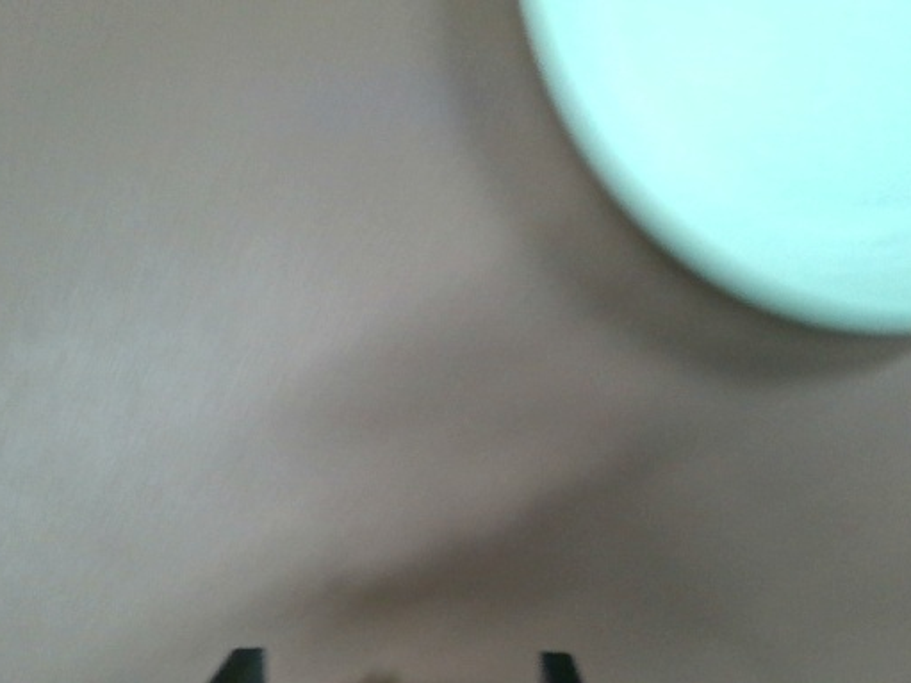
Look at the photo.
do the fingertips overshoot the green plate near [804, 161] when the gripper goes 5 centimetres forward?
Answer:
nope
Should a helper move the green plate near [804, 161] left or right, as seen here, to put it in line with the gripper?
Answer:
left
